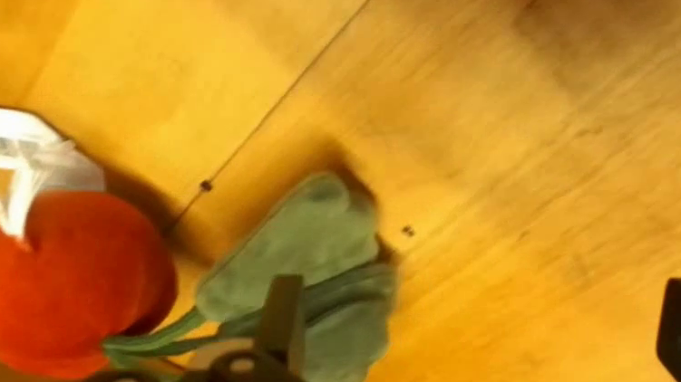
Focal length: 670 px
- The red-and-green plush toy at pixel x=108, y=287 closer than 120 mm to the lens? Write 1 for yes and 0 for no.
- 0
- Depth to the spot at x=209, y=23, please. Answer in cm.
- It's about 23.6 cm away.
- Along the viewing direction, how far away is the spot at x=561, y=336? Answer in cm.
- Roughly 30.9 cm from the viewpoint.
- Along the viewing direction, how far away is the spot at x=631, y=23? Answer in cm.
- The depth is 20.8 cm.
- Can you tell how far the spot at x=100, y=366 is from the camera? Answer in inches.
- Somewhere near 10.7 in.
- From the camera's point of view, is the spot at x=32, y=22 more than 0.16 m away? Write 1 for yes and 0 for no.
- 1
